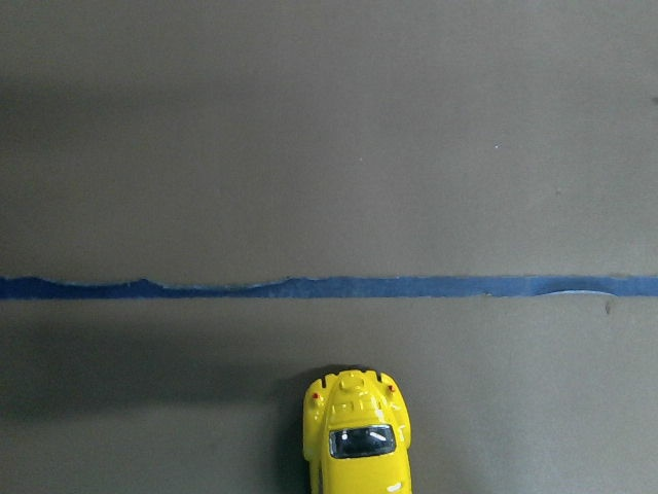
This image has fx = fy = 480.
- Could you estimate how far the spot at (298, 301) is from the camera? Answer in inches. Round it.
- About 9 inches.
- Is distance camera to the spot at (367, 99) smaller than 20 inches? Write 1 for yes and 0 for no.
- 1
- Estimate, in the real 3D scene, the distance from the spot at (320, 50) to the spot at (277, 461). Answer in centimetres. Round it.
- Looks like 19 centimetres.
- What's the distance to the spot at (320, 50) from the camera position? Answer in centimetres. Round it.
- Its depth is about 21 centimetres.
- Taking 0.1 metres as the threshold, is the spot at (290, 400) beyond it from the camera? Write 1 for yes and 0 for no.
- 1
